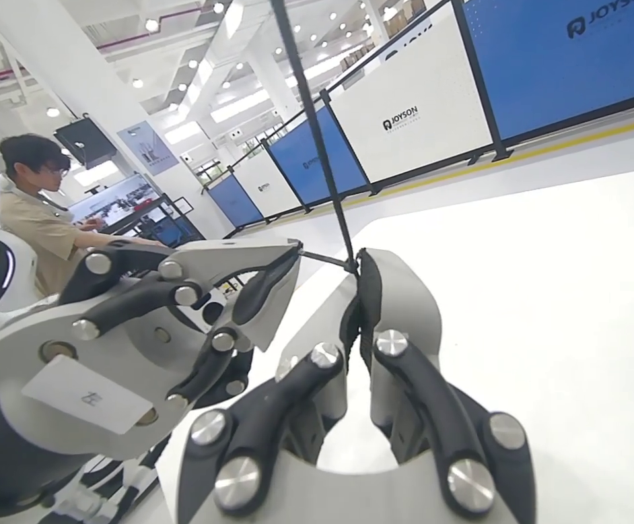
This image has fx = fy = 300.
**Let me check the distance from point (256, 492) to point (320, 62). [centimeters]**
601.4 centimeters

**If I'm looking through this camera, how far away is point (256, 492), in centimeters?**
5.8 centimeters

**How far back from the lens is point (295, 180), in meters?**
3.382 meters

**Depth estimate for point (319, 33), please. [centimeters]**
503.1 centimeters

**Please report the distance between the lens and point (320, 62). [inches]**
200.5 inches

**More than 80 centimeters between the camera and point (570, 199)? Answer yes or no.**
no

